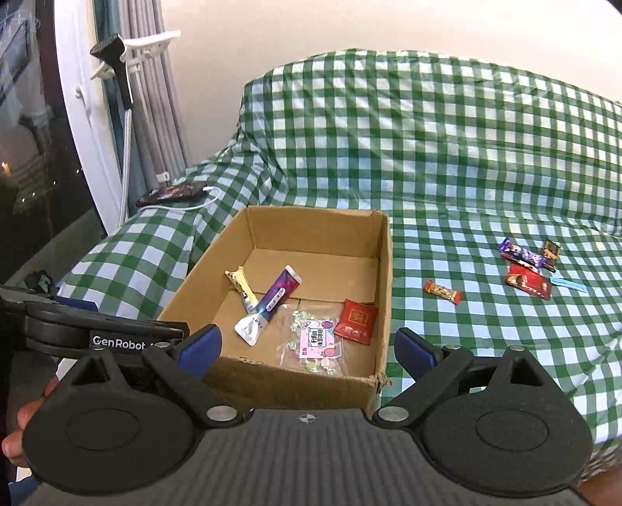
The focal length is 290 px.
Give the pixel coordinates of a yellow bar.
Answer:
[243, 288]

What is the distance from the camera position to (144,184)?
89.7 centimetres

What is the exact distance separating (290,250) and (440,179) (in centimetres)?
44.8

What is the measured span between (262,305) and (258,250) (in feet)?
0.62

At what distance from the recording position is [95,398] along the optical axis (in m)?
0.05

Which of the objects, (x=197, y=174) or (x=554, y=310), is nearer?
(x=554, y=310)

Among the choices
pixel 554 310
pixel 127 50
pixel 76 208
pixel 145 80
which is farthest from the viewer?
pixel 76 208

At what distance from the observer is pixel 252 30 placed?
2.479 feet

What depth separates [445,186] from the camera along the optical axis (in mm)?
708

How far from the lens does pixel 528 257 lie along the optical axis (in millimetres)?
523

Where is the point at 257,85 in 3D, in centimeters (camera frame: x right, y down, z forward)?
(-14.8, -50.9, 73.2)

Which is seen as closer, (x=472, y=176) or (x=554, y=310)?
(x=554, y=310)

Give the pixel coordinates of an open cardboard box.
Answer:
(383, 280)

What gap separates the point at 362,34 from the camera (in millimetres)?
686

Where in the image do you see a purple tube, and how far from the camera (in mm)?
(272, 302), 462 mm

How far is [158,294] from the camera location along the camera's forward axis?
1.378 ft

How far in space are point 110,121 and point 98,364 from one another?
109.4 centimetres

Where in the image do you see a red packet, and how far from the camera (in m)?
(357, 321), 0.428 m

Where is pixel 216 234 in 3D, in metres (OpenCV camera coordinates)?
(-0.185, -0.052, 0.569)

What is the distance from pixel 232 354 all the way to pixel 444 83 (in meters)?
0.79

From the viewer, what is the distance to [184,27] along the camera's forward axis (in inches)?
30.64

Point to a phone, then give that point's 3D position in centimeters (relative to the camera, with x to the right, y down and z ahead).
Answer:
(171,193), at (-29.3, -14.5, 56.6)

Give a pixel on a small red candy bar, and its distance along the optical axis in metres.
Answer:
(443, 292), 0.497 metres
